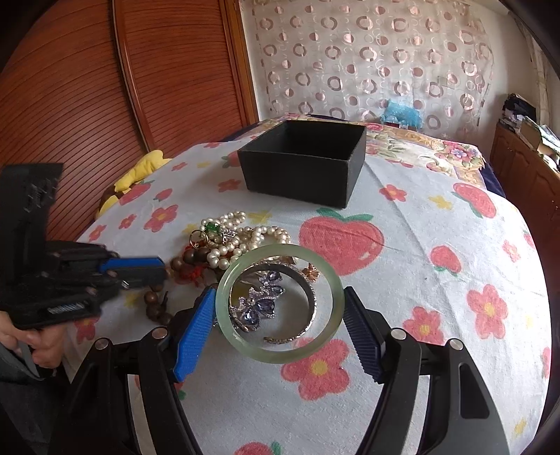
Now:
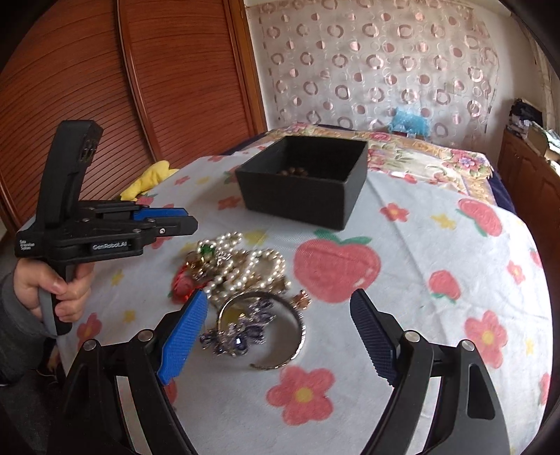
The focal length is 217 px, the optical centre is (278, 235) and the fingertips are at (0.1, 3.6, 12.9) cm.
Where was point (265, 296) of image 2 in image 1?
[273, 270]
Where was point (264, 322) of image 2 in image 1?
[275, 295]
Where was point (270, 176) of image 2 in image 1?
[274, 155]
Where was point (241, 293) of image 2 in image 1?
[250, 267]
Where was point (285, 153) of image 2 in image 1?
[284, 137]
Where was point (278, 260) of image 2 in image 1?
[283, 236]
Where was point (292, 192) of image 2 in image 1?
[295, 171]
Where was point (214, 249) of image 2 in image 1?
[218, 227]
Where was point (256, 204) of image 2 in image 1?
[258, 185]
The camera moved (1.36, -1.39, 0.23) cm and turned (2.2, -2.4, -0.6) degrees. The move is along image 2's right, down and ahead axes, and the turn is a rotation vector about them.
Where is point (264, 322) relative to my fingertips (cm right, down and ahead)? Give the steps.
Match in image 1: (275, 295)
Lens distortion: small
With the camera's turn undone = (275, 295) rotated by (-2.2, 2.4, 0.6) degrees = (283, 304)
Parallax in x = 283 − 264 = 19 px
Pixels from centre = 283 − 278 = 5 px
Depth = (focal length × move right − pixels from centre × move ahead) ÷ parallax = (217 × 1.36 − 5 × 0.23) ÷ 19 = (295.12 − 1.15) ÷ 19 = 293.97 ÷ 19 = 15.5 cm
Right of the camera ≈ -1.1 cm
Down from the camera ≈ 6.6 cm
Offset = (right, down, depth) − fingertips = (-1.1, 6.6, 15.5) − (0.1, 3.6, 12.9) = (-1.2, 3.0, 2.6) cm
Between the fingers? no
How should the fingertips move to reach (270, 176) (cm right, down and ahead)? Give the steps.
Match in image 1: (274, 155)
Lens distortion: small
With the camera's turn undone = (274, 155) rotated by (-2.2, 2.4, 0.6) degrees = (284, 164)
Parallax in x = 284 − 270 = 14 px
Pixels from centre = 284 − 278 = 6 px
Depth = (focal length × move right − pixels from centre × move ahead) ÷ parallax = (217 × 1.36 − 6 × 0.23) ÷ 14 = (295.12 − 1.38) ÷ 14 = 293.74 ÷ 14 = 21.0 cm
Right of the camera ≈ -0.9 cm
Down from the camera ≈ -5.9 cm
Offset = (right, down, depth) − fingertips = (-0.9, -5.9, 21.0) − (0.1, 3.6, 12.9) = (-1.0, -9.5, 8.1) cm
Between the fingers? no
